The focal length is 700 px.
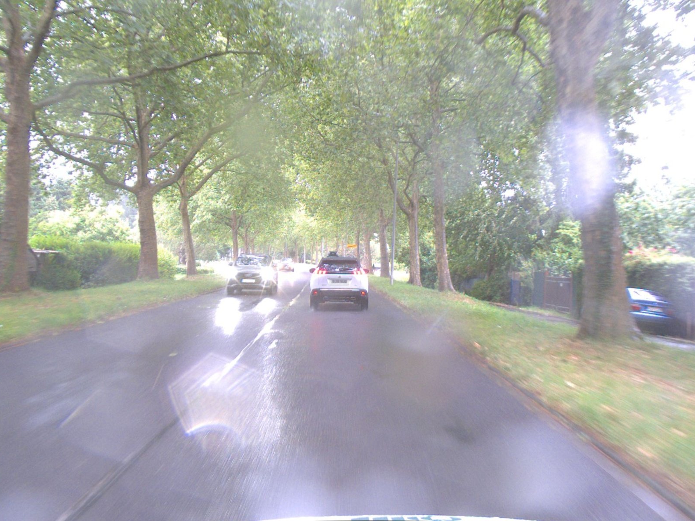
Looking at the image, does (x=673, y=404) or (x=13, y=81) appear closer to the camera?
(x=673, y=404)

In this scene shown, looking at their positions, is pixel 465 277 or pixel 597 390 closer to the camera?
pixel 597 390

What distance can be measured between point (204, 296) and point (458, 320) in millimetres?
12633

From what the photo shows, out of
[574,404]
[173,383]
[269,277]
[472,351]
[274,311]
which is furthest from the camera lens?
[269,277]

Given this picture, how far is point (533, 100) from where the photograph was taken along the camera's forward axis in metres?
19.2

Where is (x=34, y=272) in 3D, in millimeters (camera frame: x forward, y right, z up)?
(34241, -15053, -545)

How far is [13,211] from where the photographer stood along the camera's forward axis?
19619mm

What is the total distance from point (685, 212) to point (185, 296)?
19.4m

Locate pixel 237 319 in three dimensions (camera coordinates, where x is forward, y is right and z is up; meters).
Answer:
(16.71, -2.60, -1.33)

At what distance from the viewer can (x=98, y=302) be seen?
724 inches

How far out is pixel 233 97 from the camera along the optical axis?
2614 centimetres

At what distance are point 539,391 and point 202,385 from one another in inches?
151

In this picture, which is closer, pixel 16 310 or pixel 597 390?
pixel 597 390

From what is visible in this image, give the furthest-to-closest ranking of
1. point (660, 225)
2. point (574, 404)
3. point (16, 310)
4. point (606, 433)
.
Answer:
point (660, 225)
point (16, 310)
point (574, 404)
point (606, 433)

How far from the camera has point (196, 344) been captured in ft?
39.2

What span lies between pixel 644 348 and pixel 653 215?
59.8 ft

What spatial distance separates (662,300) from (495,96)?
8.14 meters

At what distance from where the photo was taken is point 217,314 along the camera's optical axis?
17763 mm

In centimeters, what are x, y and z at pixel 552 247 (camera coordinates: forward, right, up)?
(4018, 1187, 72)

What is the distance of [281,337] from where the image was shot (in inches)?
514

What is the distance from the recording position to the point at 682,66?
8.01 m

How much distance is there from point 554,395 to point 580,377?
1.17 metres

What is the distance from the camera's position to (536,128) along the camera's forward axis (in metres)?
17.6
